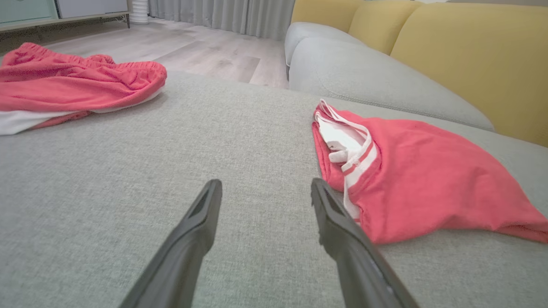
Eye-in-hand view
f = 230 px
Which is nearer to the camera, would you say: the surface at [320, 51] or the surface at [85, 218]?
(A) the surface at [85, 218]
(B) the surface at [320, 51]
(A)

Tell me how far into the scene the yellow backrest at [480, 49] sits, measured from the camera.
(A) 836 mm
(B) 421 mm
(A)

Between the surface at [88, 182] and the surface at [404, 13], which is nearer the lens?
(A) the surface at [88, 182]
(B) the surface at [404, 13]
(A)

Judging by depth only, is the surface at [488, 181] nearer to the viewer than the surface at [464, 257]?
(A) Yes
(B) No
(B)

